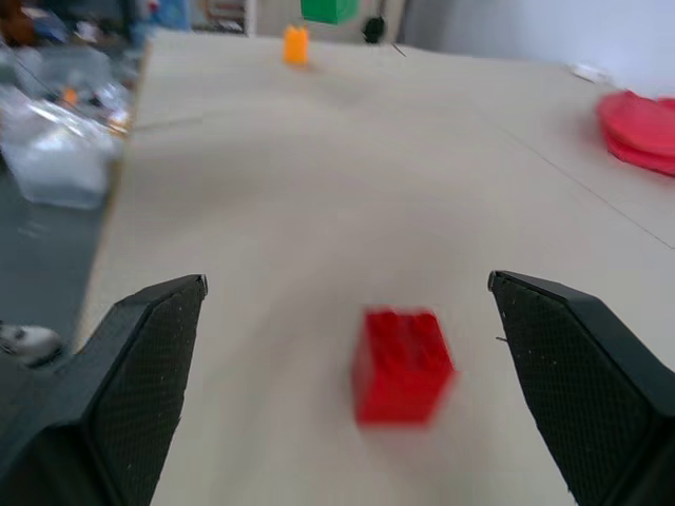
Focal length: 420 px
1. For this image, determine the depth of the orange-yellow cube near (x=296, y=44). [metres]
Approx. 0.575 metres.
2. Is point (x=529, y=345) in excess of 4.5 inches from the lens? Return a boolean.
False
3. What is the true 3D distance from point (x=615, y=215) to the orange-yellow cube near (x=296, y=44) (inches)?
Approx. 17.6 inches.
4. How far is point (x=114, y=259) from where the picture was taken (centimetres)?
Approx. 23.2 centimetres.
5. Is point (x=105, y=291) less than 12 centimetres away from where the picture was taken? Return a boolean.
False
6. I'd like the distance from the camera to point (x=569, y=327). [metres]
Approx. 0.072 metres.
